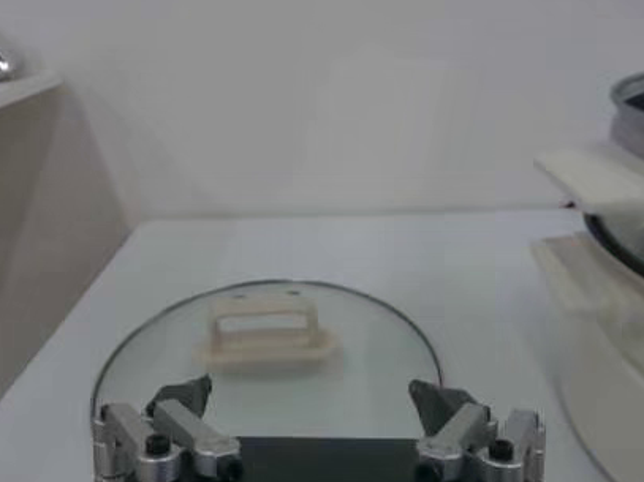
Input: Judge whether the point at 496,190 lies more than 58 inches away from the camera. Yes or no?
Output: No
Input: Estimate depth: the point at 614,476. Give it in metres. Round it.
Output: ~0.32 metres
